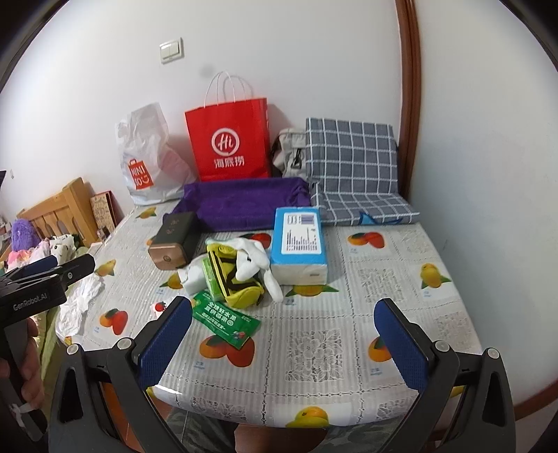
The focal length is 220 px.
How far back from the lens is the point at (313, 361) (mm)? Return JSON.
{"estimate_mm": 257}
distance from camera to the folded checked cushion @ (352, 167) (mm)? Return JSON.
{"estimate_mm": 548}
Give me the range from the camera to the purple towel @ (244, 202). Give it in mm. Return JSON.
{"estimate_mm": 583}
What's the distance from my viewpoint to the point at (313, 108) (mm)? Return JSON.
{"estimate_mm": 617}
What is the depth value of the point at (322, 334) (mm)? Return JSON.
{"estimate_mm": 287}
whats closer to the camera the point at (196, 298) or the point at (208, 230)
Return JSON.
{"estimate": "point at (196, 298)"}
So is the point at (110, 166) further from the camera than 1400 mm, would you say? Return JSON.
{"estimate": false}
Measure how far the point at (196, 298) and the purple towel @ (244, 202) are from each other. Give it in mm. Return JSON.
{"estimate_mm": 318}
